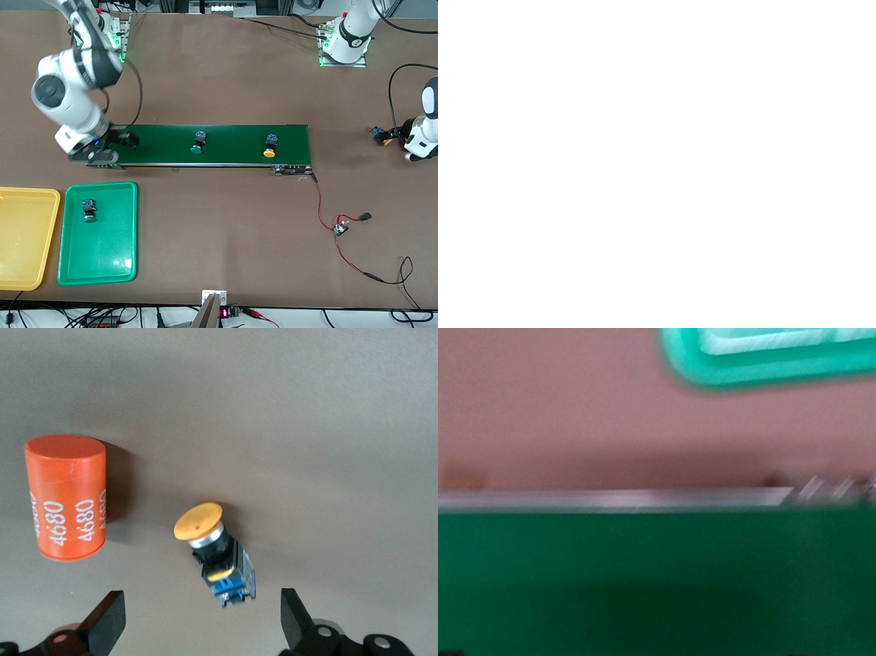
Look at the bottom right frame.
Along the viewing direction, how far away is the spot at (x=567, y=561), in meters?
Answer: Looks like 0.265 m.
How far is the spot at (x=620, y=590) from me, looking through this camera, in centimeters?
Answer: Approximately 26.5 cm.
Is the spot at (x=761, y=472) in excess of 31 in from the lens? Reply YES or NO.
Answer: NO
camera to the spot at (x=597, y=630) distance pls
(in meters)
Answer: Around 0.270 m.
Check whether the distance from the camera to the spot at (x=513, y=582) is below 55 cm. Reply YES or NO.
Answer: YES
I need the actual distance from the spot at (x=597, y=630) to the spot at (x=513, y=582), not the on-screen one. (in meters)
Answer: roughly 0.048 m
